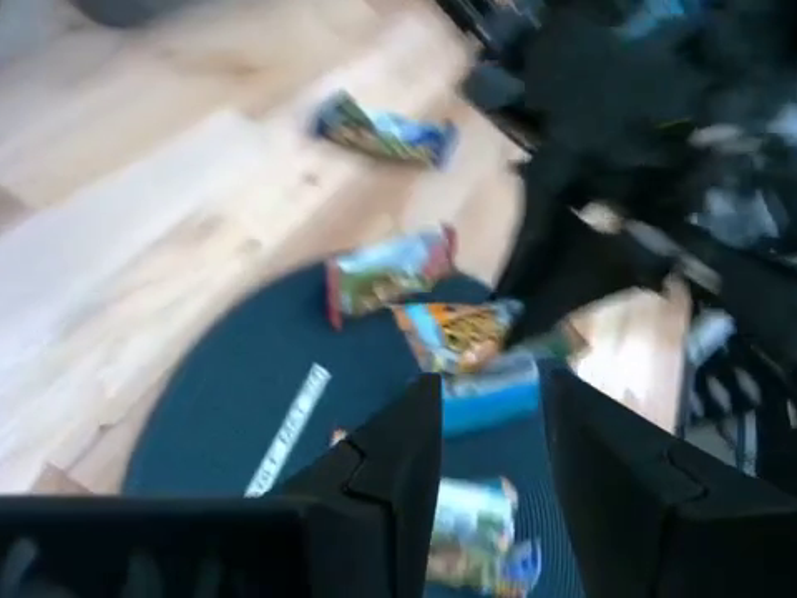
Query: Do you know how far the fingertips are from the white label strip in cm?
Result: 23.0 centimetres
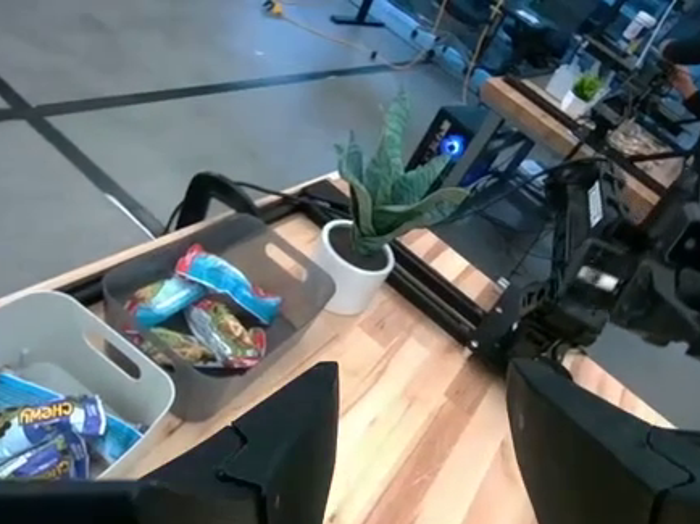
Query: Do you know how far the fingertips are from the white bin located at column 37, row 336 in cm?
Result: 41.0 centimetres
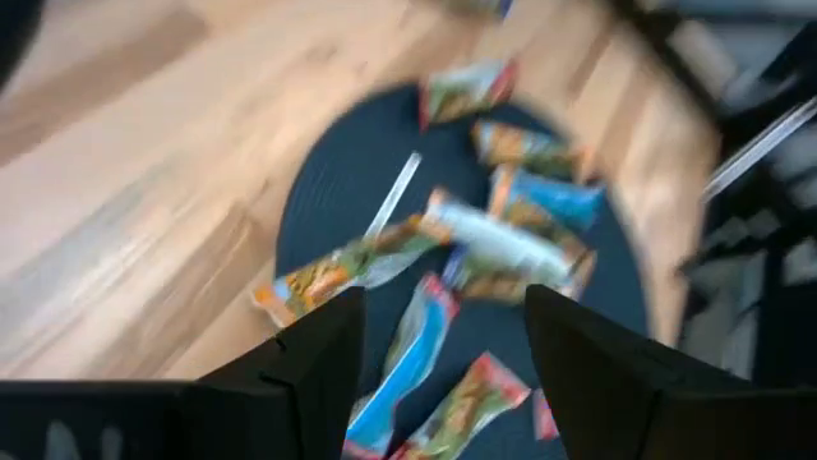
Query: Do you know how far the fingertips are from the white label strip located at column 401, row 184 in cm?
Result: 22.1 centimetres
